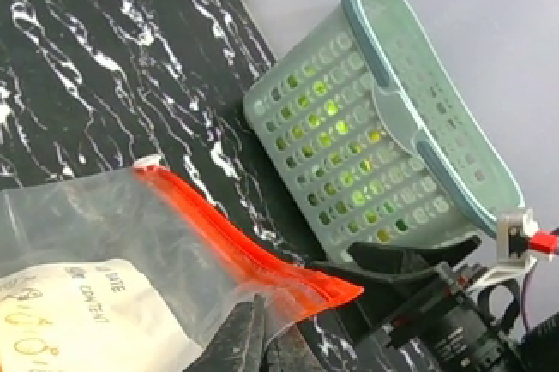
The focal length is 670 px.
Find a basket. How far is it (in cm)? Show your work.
Pixel: (372, 139)
Opposite edges: (310, 34), (438, 245)
Apparent size = sqrt((438 - 310)^2 + (245 - 34)^2) = 247 px
Physical size: about 23.0 cm
Distance from the camera = focal length * physical size / apparent size = 670 * 23.0 / 247 = 62.4 cm
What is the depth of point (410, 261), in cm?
59.3
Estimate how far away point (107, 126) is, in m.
0.537
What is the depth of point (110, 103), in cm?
55.3
